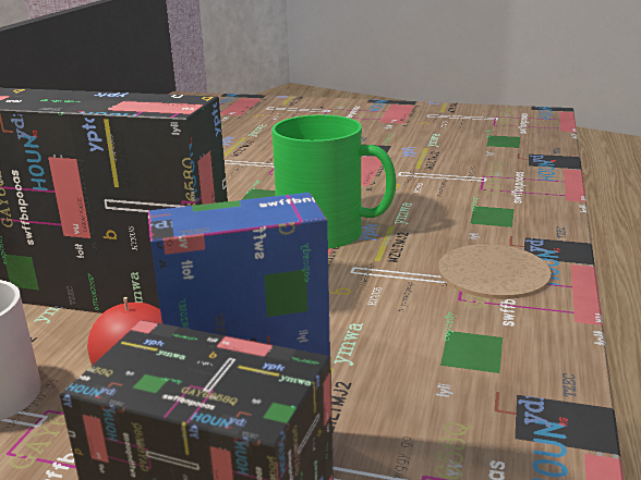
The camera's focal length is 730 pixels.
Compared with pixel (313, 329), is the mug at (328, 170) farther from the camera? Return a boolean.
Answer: true
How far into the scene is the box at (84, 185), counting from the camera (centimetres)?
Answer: Around 58.5 centimetres.
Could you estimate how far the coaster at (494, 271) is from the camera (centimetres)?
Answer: It's 68.4 centimetres away.
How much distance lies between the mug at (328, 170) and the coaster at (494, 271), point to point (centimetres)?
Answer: Straight line: 18.3 centimetres.
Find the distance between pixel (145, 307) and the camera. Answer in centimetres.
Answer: That's 53.3 centimetres.
